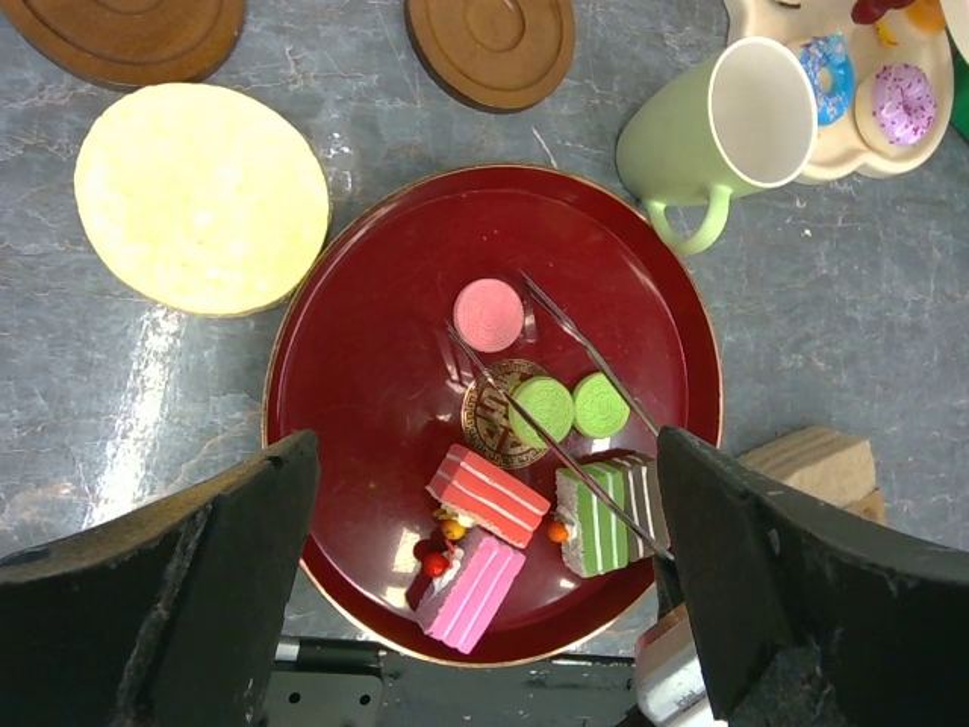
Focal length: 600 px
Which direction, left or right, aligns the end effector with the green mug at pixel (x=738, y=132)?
Right.
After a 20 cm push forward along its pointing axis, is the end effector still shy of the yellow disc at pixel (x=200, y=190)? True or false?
False.
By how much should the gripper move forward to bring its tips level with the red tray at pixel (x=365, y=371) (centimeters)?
Roughly 13.7 cm.
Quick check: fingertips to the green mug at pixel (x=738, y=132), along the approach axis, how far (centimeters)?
Roughly 27.3 cm.
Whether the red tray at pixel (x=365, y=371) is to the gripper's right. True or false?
False.
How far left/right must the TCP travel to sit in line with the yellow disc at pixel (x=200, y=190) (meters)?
Left by 0.132 m.
